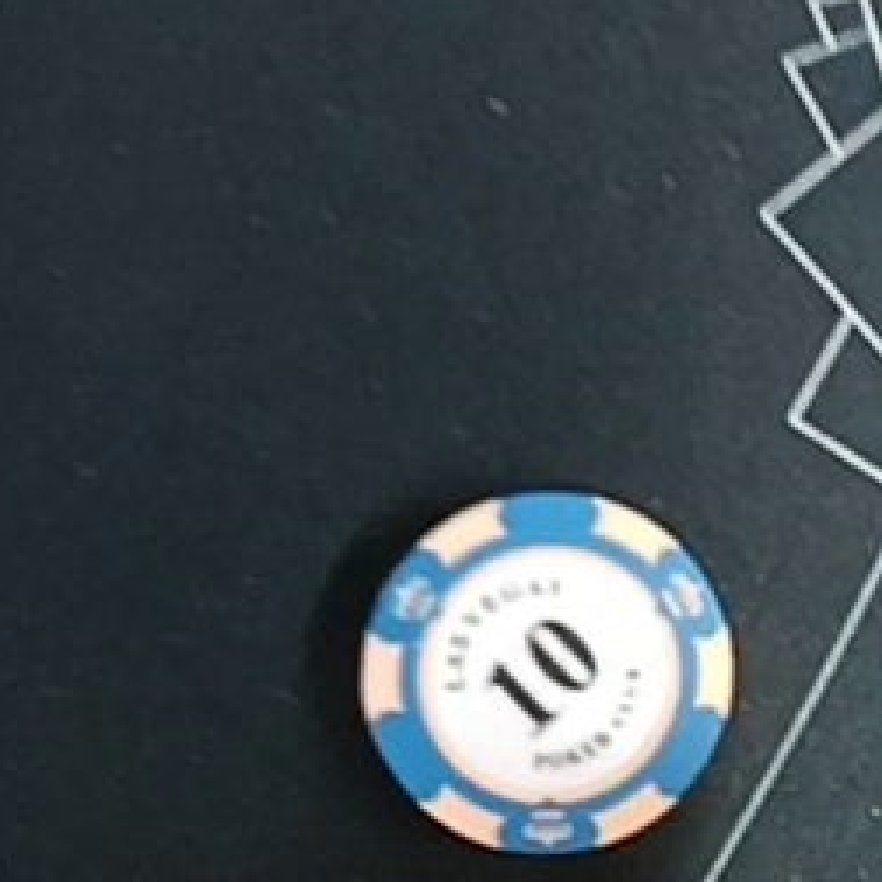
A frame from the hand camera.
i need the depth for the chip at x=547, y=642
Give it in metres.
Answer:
0.12 metres
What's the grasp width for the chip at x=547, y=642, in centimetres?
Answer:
4 centimetres
